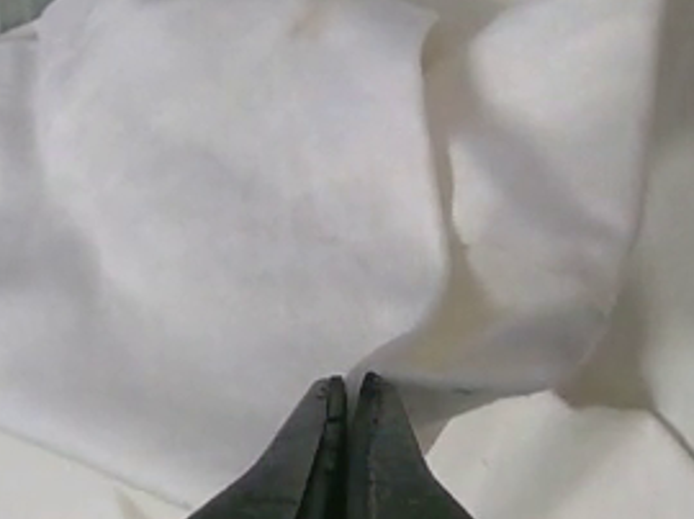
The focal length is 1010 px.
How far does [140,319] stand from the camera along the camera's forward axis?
0.841 feet

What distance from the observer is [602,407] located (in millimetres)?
219

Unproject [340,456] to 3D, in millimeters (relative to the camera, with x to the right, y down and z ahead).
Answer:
(-1, 22, 115)

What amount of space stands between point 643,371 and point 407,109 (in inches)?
2.92

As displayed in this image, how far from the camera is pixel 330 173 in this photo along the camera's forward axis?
220 mm

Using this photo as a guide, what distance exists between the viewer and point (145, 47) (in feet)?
0.803

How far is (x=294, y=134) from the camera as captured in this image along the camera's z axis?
0.223m

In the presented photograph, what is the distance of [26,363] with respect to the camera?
0.276 meters

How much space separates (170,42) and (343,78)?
0.051 metres

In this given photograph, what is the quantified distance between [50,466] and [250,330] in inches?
6.11

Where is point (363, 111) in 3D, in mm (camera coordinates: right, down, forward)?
(4, -31, 211)

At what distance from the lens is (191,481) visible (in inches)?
9.60

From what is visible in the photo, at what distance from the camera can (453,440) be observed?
246mm

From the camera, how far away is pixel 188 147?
0.243m

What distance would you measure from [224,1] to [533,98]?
0.078 meters

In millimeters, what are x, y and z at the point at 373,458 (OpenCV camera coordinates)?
(3, 22, 110)

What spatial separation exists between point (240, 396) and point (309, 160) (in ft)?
0.192
